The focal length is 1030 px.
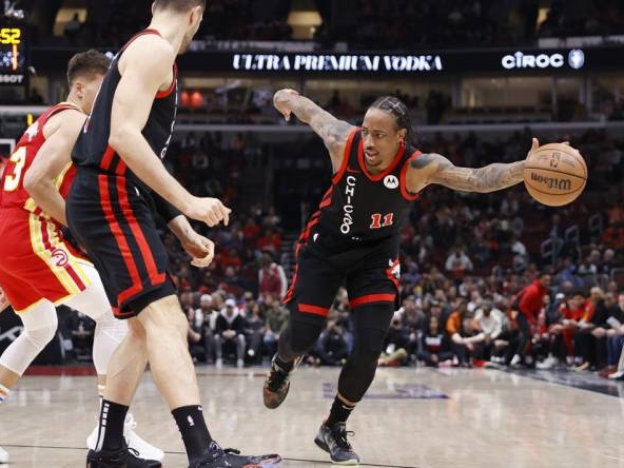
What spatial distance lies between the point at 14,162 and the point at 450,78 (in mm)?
30839

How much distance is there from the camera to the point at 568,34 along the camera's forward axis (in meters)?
32.7

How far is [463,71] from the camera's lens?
32059mm

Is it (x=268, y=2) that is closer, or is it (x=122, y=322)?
(x=122, y=322)

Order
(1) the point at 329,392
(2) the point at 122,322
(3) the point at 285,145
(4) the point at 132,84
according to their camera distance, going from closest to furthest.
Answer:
1. (4) the point at 132,84
2. (2) the point at 122,322
3. (1) the point at 329,392
4. (3) the point at 285,145

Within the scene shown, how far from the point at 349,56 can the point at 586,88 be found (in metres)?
8.64

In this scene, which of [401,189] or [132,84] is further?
[401,189]

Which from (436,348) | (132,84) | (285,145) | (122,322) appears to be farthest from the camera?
(285,145)

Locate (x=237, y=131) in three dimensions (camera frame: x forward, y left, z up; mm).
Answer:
(33412, 2409, 3331)

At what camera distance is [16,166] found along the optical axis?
568 centimetres

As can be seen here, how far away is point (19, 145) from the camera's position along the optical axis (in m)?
5.72

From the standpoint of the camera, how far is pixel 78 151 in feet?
14.6

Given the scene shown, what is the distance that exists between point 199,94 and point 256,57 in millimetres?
3944

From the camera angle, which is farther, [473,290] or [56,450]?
[473,290]

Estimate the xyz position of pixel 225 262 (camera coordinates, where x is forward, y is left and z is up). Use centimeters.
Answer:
(2404, 203, -68)

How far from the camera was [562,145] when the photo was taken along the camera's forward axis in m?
5.04

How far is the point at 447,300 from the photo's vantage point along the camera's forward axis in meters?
19.6

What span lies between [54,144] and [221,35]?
96.3 ft

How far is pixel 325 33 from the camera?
34.4 meters

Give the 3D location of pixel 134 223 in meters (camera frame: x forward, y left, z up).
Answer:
(4.28, 0.74, 0.04)

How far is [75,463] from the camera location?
16.8 ft

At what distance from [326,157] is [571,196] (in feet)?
86.4

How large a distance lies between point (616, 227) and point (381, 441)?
20.6m
